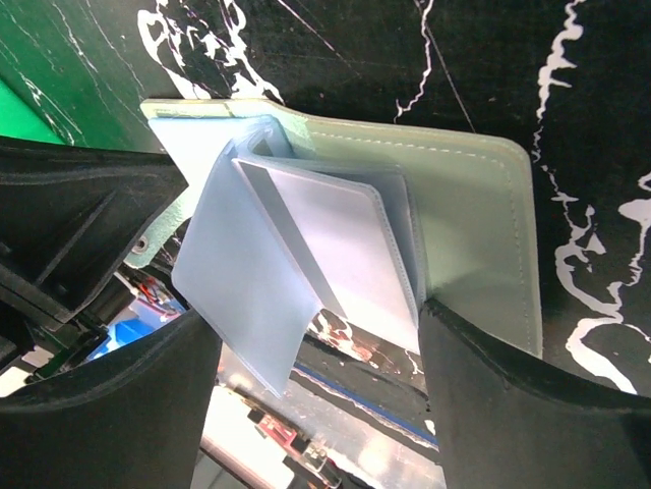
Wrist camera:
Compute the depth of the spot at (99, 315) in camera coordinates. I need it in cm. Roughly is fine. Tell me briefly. 47 cm from the camera.
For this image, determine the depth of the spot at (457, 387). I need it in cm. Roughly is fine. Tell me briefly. The camera is 10 cm from the spot at (457, 387).
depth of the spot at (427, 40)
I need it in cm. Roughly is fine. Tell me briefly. Maybe 9 cm.
